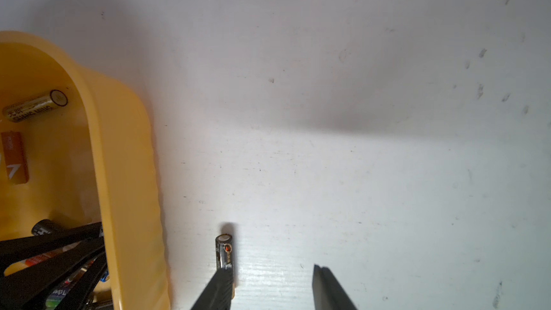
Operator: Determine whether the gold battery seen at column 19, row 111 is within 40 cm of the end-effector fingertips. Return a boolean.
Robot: True
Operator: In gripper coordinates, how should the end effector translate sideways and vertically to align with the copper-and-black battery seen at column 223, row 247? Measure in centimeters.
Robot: 3.6 cm to the left, then 4.7 cm down
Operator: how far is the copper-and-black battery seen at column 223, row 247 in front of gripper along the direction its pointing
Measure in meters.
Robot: Approximately 0.058 m
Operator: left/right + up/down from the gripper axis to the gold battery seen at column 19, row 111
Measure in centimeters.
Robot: 20.6 cm to the left, then 4.0 cm up
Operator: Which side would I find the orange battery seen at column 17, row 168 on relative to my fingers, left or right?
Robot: Left
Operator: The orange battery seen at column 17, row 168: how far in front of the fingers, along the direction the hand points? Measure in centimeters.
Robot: Approximately 9.7 cm
